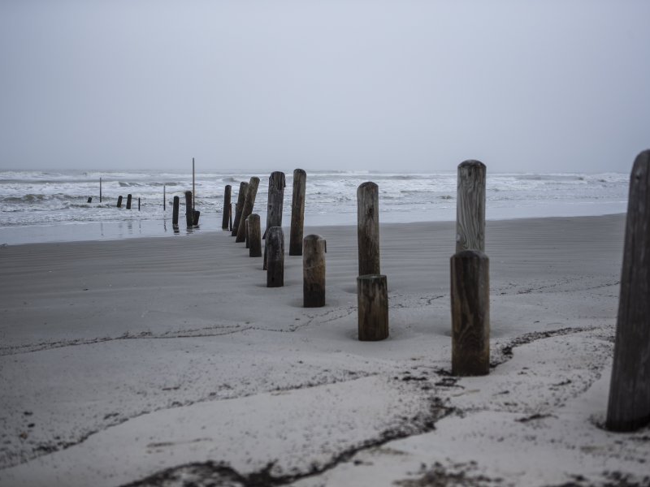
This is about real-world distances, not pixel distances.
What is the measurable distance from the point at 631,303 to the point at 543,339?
5.92 ft

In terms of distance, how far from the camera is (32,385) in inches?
136

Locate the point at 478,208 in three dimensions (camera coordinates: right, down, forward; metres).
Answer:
(1.22, -0.28, 4.65)

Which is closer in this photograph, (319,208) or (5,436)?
(5,436)

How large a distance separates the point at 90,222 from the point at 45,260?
9084mm

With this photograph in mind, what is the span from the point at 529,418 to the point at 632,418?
17.4 inches

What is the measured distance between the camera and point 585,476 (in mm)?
2119

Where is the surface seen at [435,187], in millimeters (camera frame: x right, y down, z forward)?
(7317, -3697, 39071)

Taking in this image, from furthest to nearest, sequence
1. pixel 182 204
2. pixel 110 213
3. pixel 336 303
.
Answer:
1. pixel 182 204
2. pixel 110 213
3. pixel 336 303

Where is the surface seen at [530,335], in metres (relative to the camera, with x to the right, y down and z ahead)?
(1.51, 0.68, 4.30)

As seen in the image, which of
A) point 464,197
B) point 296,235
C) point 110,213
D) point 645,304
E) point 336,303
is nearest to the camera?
point 645,304

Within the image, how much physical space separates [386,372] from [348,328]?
135 centimetres

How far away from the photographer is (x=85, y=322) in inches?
204

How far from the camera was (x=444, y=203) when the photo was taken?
26.6 meters

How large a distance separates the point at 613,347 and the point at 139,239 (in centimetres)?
1085

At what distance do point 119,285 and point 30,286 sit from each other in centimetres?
107

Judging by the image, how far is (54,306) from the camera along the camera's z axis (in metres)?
5.89

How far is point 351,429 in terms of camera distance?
2.67 m

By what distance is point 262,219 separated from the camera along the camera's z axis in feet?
60.9

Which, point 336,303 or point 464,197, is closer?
point 464,197

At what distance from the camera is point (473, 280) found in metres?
3.25

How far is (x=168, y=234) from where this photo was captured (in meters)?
14.3

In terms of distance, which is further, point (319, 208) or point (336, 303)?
point (319, 208)
